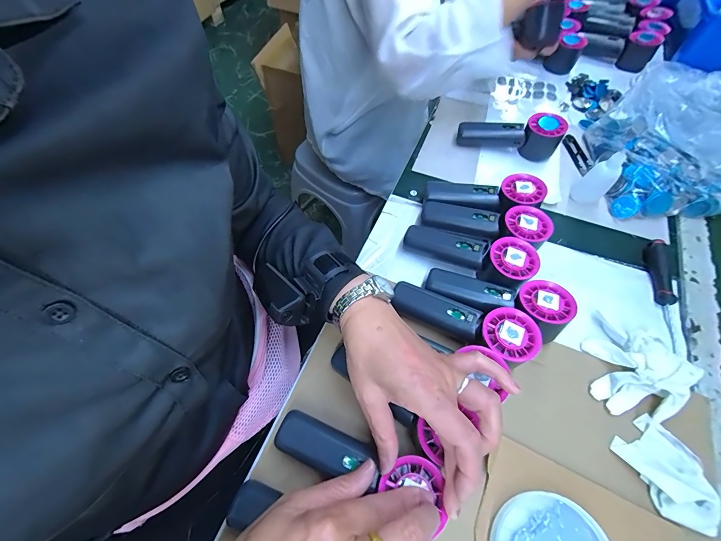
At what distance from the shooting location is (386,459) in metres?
0.265

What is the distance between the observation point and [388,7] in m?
0.439

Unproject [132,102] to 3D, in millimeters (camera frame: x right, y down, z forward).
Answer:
(-108, -80, 153)

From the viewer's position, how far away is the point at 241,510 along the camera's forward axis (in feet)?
0.882

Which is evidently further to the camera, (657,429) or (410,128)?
(410,128)

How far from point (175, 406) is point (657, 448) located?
1.417 ft

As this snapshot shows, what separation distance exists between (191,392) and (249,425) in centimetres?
17.1

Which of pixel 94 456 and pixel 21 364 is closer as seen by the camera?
pixel 21 364

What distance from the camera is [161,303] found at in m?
0.183

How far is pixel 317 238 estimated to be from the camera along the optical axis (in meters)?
0.334

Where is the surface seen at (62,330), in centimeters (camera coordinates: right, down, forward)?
(-13.7, 2.8, 14.8)

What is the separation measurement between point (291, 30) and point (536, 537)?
1670 millimetres

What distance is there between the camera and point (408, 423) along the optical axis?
304 mm

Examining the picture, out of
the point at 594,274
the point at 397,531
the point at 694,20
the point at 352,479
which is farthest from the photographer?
the point at 694,20

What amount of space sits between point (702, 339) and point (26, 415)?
60.7cm

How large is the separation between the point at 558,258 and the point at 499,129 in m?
0.232

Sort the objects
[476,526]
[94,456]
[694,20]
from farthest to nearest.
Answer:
[694,20]
[476,526]
[94,456]

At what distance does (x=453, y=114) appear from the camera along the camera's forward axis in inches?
22.27

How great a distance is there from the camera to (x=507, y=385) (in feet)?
0.893

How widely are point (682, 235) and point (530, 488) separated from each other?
421 millimetres

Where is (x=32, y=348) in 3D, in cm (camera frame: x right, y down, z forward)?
(-14.3, 3.4, 14.0)

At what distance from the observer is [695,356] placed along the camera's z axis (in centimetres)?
37.4

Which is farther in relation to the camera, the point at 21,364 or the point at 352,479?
the point at 352,479
